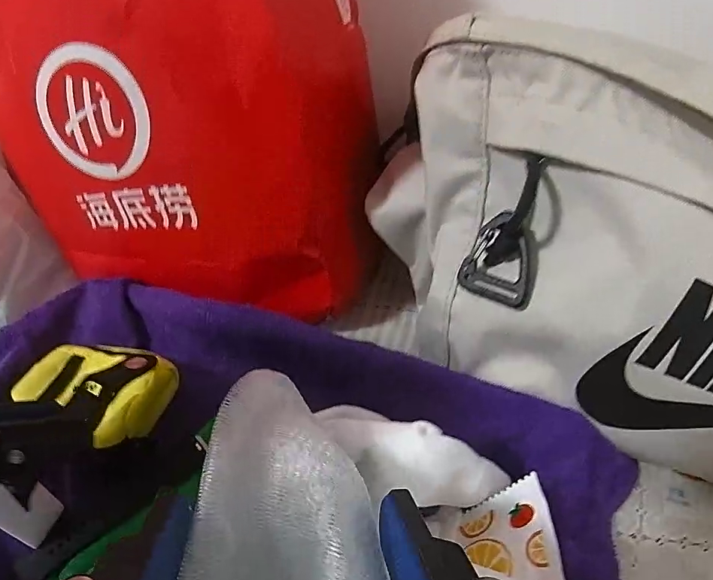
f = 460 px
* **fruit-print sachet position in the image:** (508, 546)
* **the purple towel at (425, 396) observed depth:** 207 millimetres
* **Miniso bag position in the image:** Not in this picture
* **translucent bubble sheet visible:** True
